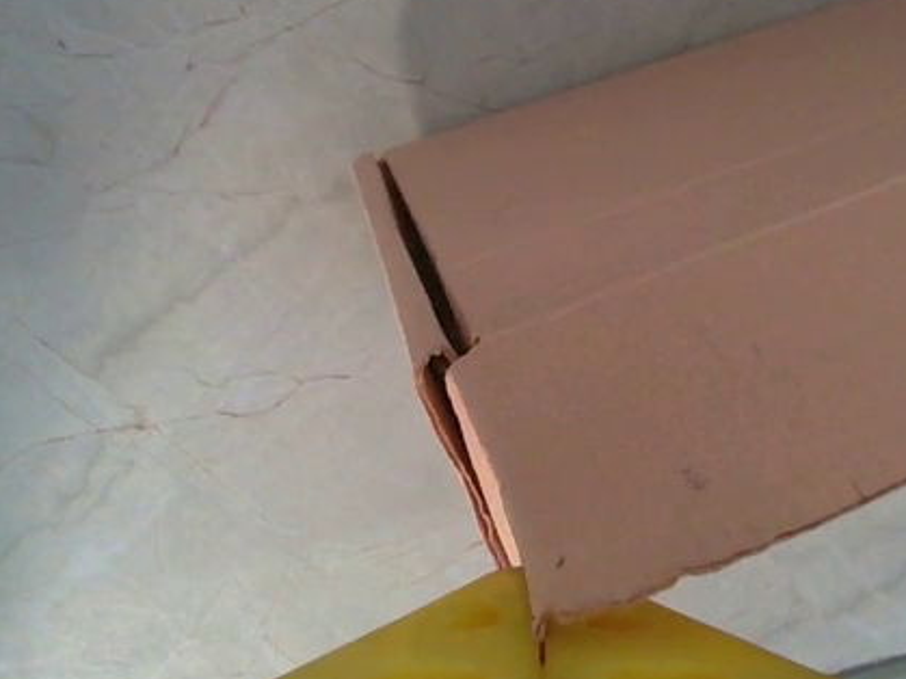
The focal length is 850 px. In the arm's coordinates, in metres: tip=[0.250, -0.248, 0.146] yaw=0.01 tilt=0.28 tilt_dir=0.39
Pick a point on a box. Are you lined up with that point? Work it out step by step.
Box: at (809, 318)
Where the gripper would land: (406, 268)
Gap right in the picture: about 0.030 m
Gap up in the picture: about 0.032 m, ignoring height (the point only appears below the landing spot because of the viewpoint)
Picture right, in the arm's axes = (cos(yaw), sin(yaw)) = (cos(0.01), sin(0.01)) = (1.000, 0.010)
Picture up, in the arm's axes = (-sin(yaw), cos(yaw)) = (-0.010, 1.000)
Move = gap right * picture right + gap up * picture up = 0.030 * (1.000, 0.010) + 0.032 * (-0.010, 1.000) = (0.030, 0.032) m
Target = tip + move = (0.250, -0.248) + (0.030, 0.032) = (0.280, -0.216) m
Length of the move = sqrt(0.030^2 + 0.032^2) = 0.044 m
Lined up (within 0.02 m)? 0.044 >= 0.02, so no
